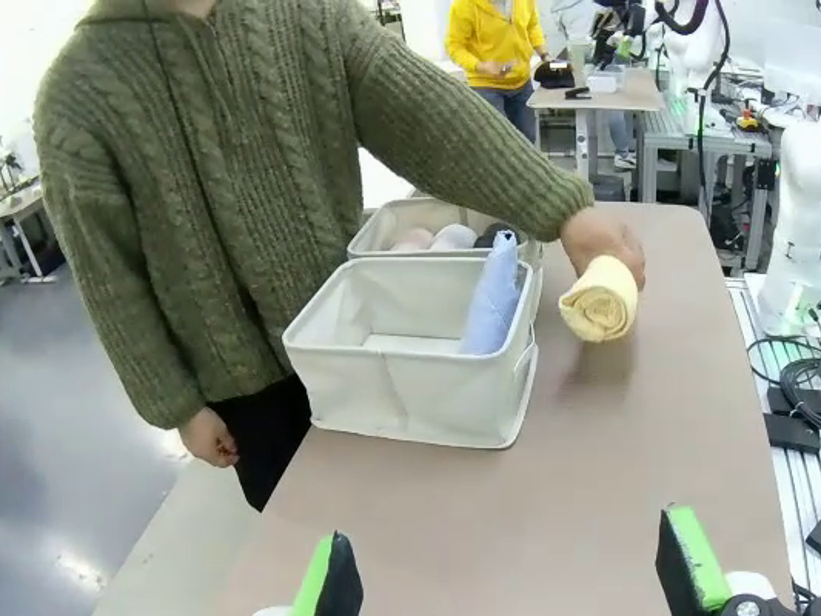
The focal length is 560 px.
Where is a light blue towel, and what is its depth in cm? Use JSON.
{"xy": [496, 296], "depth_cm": 67.2}
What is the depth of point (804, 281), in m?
0.939
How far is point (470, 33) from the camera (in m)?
2.485
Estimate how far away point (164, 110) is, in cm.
54.5
